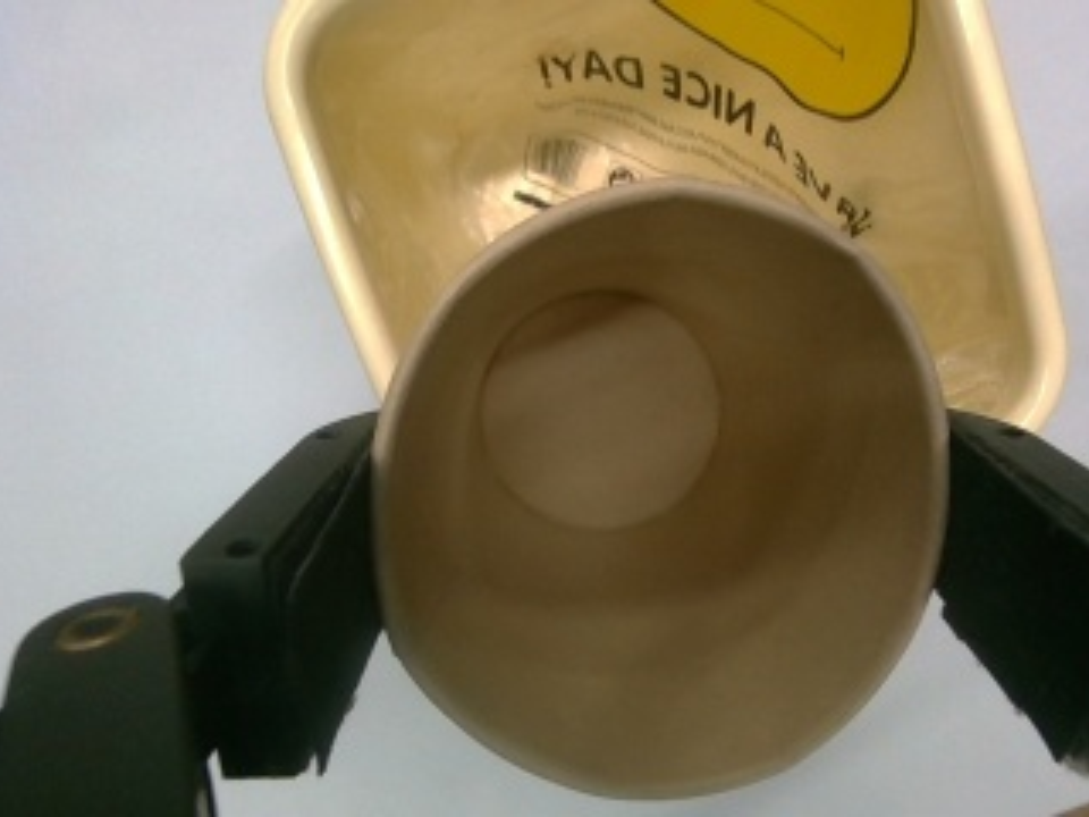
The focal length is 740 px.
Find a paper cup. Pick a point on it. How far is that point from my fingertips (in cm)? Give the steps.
Where the fingertips would meet: pixel (652, 458), depth: about 11.4 cm
Paper cup: pixel (658, 488), depth: about 16.5 cm
Forward = object depth - fingertip depth = 16.5 - 11.4 = 5.1 cm
Right of the fingertips: about 0.6 cm
Down from the fingertips: about 1.0 cm
Distance = sqrt(forward^2 + right^2 + down^2) = sqrt(5.1^2 + 0.6^2 + 1.0^2) = 5.2 cm
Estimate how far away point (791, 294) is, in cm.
10.3
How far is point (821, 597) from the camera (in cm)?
10.8
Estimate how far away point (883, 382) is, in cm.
9.7
